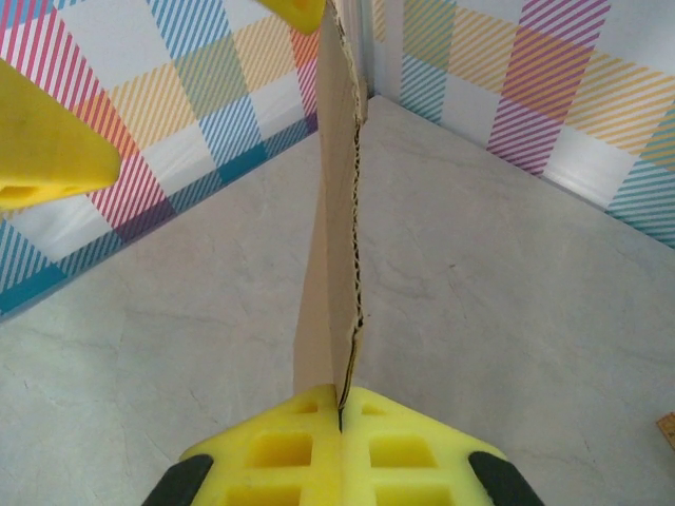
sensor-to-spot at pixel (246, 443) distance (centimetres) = 6.8
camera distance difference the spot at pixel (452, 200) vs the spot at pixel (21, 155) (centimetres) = 42.2
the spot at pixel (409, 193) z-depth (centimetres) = 55.0
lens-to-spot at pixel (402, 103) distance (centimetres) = 68.1
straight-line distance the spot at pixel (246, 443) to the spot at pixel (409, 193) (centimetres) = 50.8
